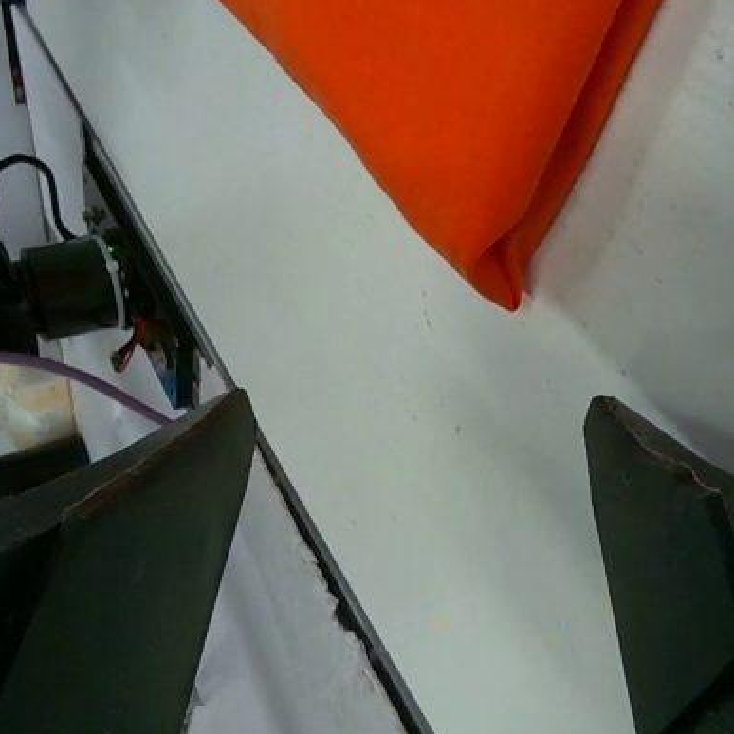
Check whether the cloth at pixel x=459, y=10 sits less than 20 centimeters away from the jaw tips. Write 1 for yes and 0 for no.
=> 1
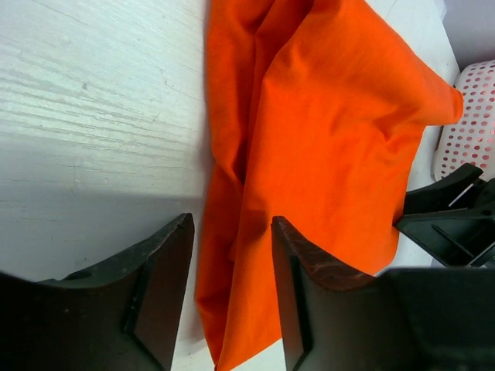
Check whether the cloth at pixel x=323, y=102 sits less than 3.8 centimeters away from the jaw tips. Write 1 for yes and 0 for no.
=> 0
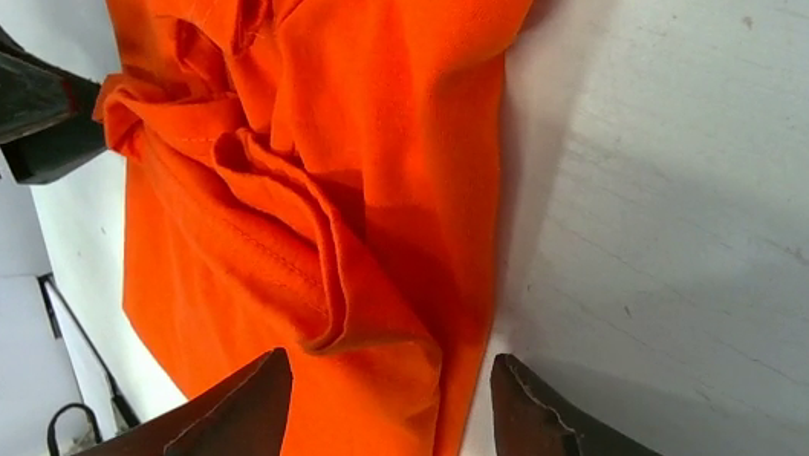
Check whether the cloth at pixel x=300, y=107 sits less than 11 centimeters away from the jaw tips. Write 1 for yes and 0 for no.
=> 1
